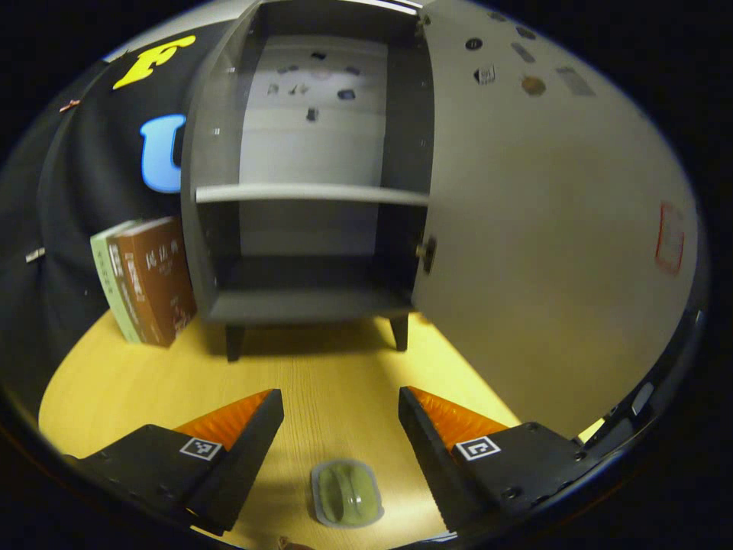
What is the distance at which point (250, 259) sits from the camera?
0.531 meters

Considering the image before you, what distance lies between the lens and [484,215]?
25.1cm

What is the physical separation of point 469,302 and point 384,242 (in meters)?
0.315

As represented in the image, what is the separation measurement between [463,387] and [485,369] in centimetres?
17.6

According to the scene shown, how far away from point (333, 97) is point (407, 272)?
0.542 m

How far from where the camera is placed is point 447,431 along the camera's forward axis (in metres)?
0.084

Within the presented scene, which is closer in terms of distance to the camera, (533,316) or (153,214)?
(533,316)

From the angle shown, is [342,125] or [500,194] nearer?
[500,194]

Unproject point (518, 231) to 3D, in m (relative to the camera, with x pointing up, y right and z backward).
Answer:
(0.049, 0.153, -0.207)

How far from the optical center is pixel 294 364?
0.394 metres

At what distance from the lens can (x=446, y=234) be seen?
12.71 inches

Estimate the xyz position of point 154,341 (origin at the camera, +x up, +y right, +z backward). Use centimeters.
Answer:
(-15.3, -42.3, -33.8)

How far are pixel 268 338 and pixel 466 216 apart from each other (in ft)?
1.414

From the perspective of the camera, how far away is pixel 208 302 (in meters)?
0.309

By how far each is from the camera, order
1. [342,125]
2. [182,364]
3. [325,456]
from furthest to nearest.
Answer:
[342,125] > [182,364] > [325,456]

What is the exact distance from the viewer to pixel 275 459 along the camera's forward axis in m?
0.211

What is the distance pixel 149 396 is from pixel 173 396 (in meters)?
0.052

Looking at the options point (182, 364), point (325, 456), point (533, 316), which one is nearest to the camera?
point (533, 316)

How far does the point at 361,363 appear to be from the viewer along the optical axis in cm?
42.3

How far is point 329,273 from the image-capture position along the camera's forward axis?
1.648ft

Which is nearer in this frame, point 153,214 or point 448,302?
point 448,302

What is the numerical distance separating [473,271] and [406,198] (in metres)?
0.157

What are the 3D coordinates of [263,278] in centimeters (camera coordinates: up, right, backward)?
(-0.7, -20.0, -44.6)
